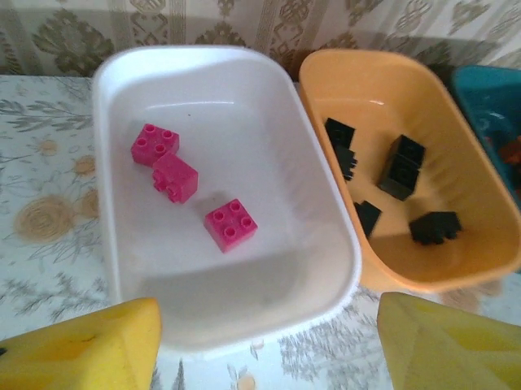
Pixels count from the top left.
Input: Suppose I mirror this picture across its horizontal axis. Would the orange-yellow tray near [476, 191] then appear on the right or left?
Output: right
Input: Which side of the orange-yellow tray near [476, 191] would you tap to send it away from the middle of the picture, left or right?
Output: left
